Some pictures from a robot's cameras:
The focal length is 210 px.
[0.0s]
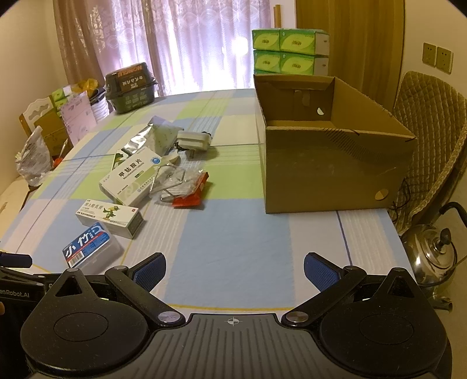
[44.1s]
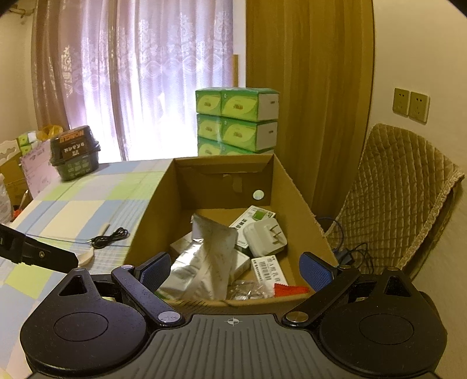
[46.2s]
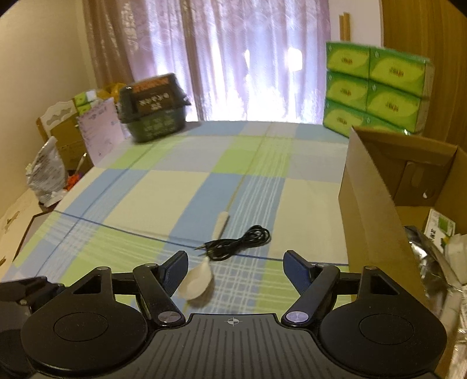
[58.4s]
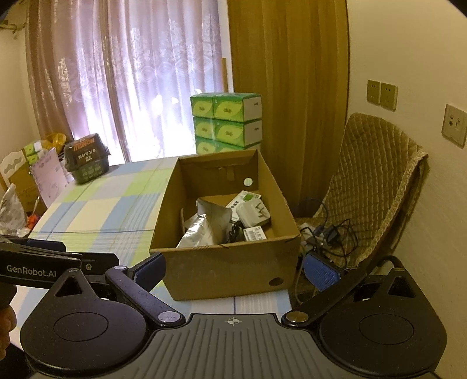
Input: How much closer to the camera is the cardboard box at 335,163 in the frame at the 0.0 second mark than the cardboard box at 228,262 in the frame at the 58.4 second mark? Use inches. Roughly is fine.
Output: 2 inches
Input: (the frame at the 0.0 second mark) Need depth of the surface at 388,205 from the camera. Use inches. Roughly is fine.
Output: 11 inches
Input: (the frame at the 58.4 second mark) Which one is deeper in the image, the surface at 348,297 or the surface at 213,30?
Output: the surface at 213,30
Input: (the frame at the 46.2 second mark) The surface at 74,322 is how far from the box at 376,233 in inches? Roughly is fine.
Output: 8 inches
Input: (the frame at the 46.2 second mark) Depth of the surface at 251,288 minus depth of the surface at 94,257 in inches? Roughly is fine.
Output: -2 inches
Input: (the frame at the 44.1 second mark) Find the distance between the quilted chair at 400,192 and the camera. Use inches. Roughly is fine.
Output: 20 inches
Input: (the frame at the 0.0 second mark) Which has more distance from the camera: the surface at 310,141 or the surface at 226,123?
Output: the surface at 226,123
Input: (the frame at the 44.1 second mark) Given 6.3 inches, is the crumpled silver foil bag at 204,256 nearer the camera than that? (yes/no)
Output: no
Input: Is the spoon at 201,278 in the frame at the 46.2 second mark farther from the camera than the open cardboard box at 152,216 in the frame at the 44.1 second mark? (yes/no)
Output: no
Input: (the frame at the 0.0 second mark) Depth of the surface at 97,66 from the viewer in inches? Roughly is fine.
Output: 52 inches
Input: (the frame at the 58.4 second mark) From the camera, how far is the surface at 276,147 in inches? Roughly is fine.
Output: 35 inches
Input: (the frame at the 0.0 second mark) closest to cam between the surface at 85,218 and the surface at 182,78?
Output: the surface at 85,218
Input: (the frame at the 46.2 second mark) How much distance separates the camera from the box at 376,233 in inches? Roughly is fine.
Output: 6 inches
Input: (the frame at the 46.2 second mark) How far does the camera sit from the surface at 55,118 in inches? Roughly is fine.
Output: 40 inches
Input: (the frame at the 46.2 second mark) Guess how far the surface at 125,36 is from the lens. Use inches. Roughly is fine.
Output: 45 inches
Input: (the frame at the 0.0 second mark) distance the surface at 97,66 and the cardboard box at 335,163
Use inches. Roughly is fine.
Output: 79 inches
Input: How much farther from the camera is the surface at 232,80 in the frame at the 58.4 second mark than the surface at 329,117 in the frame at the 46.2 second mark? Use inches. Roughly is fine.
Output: 9 inches
